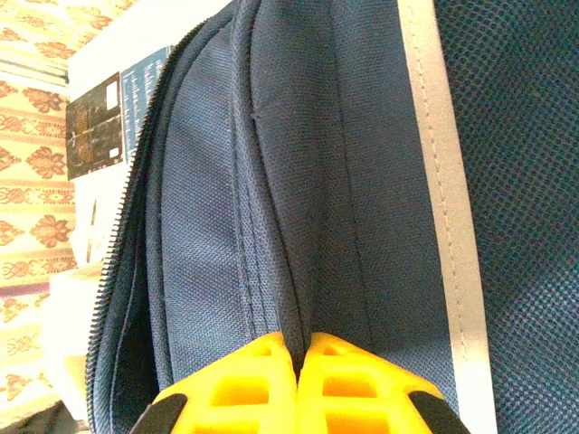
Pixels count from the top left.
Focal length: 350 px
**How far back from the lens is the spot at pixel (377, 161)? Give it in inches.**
3.9in.

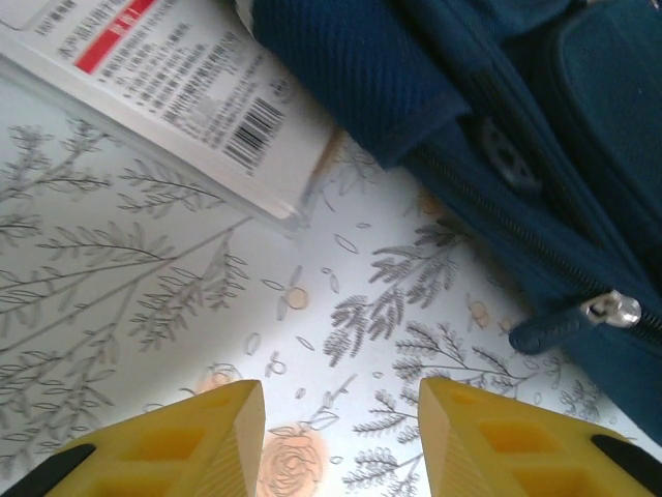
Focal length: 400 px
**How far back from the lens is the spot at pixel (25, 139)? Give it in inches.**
5.5in.

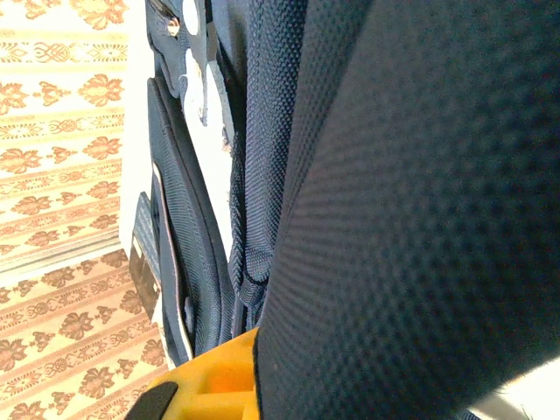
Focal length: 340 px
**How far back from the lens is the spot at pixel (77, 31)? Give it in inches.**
17.8in.

